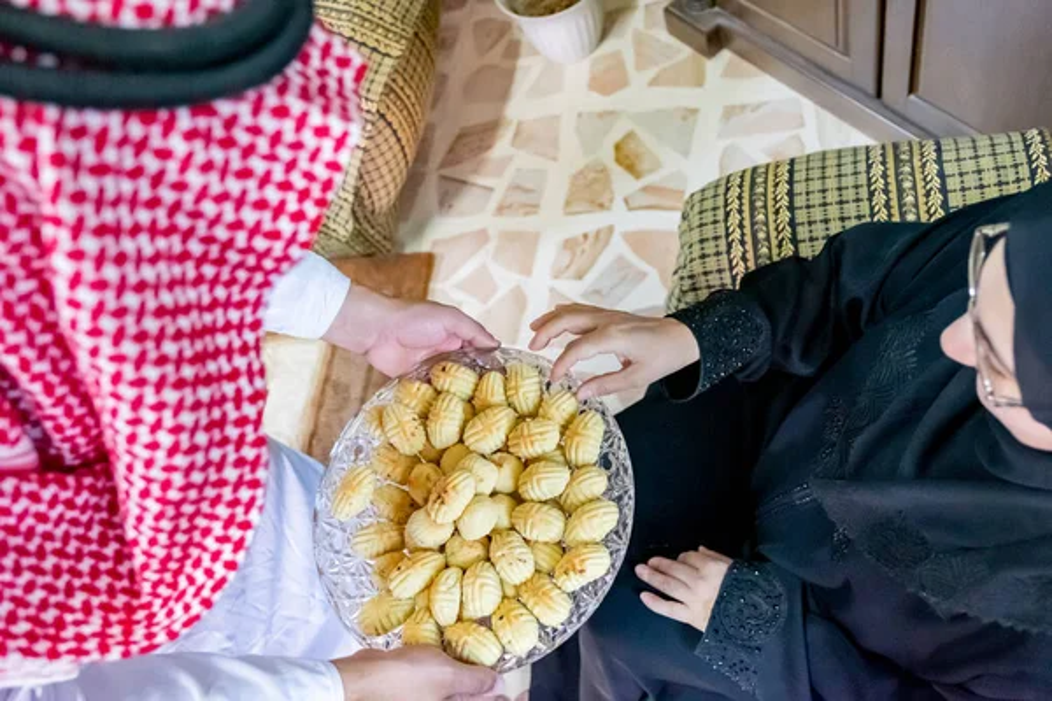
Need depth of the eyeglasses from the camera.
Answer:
Somewhere near 98.0 centimetres.
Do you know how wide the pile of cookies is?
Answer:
Approximately 24.2 centimetres.
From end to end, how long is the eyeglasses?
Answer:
Probably 12.8 centimetres.
